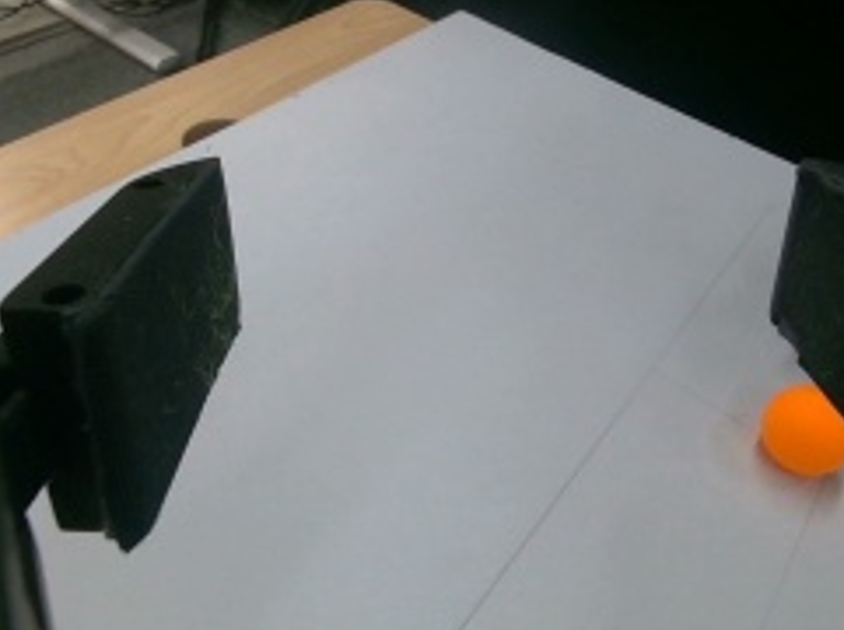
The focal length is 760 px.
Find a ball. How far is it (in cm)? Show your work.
Location: (807, 432)
Opposite edges: (770, 402), (839, 471)
Size in pixels = √((839 - 770)² + (471 - 402)²) = 98 px
Physical size ≈ 4.0 cm
Distance = focal length · physical size / size in pixels = 760 · 4.0 / 98 = 31.0 cm
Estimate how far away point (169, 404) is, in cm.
8.7
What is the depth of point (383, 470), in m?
0.323
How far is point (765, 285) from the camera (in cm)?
44.5
